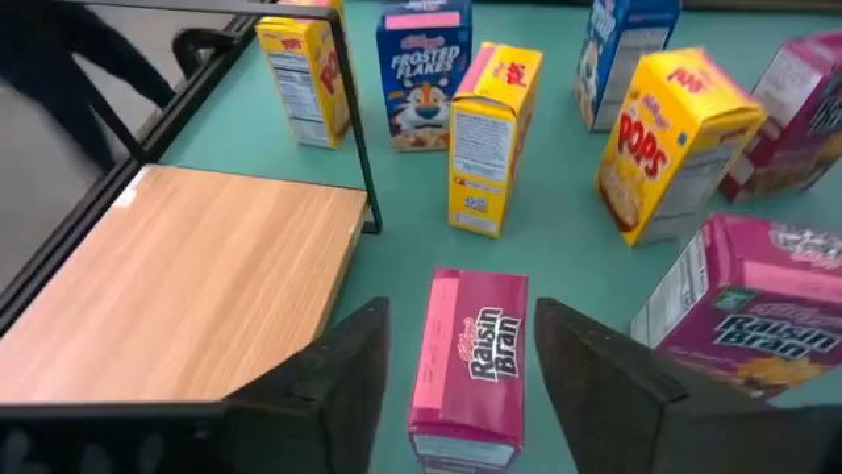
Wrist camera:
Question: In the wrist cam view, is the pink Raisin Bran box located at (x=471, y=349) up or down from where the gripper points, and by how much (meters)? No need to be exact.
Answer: down by 0.04 m

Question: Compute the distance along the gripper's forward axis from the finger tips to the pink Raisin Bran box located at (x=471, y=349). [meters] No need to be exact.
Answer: around 0.04 m

